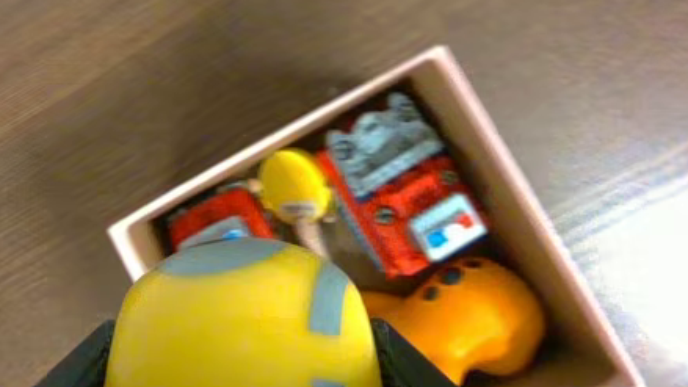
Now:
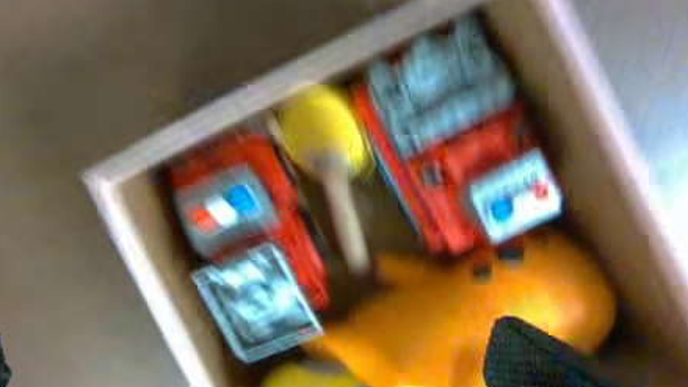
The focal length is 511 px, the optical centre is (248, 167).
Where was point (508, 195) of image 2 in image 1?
[441, 225]
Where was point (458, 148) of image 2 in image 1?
[400, 191]
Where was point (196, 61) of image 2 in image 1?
[183, 131]
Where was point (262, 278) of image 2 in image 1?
hidden
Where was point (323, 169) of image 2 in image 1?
[293, 214]
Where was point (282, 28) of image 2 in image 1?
[254, 101]
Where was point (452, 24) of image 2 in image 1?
[385, 101]
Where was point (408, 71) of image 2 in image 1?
[355, 135]
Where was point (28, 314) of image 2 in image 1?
[36, 365]
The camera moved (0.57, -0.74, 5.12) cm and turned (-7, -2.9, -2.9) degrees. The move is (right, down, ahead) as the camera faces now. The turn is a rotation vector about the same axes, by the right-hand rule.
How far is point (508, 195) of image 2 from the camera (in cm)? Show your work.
In image 1: (441, 225)
Lens distortion: small
Without the rotation = (441, 225) rotated by (7, 2.9, 2.9) degrees = (468, 173)
Parallax in x = 468 − 508 = -40 px
Pixels from centre = 468 − 248 = 220 px
Depth = (focal length × move right − pixels from centre × move ahead) / parallax = (511 × 0.57 − 220 × 5.12) / (-40) = (291.27 − 1126.4) / (-40) = -835.13 / (-40) = 20.9 cm
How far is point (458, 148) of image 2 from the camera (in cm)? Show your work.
In image 1: (400, 191)
Lens distortion: small
Without the rotation = (400, 191) rotated by (7, 2.9, 2.9) degrees = (429, 137)
Parallax in x = 429 − 458 = -29 px
Pixels from centre = 429 − 248 = 181 px
Depth = (focal length × move right − pixels from centre × move ahead) / parallax = (511 × 0.57 − 181 × 5.12) / (-29) = (291.27 − 926.72) / (-29) = -635.45 / (-29) = 21.9 cm
